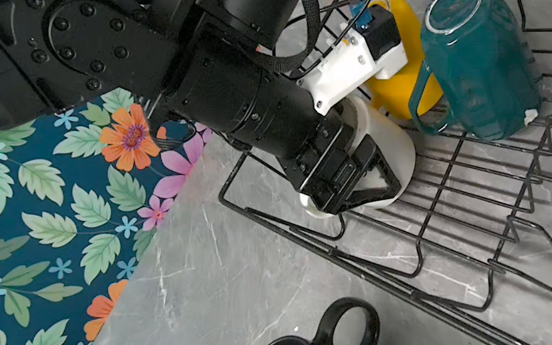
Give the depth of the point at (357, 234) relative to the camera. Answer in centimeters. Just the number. 44.6
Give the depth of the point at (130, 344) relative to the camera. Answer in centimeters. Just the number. 64.8
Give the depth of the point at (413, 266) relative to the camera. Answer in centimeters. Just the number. 38.0
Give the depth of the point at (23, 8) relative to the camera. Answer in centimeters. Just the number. 24.6
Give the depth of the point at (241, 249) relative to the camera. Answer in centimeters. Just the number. 57.6
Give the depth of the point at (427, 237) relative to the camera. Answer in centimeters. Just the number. 38.1
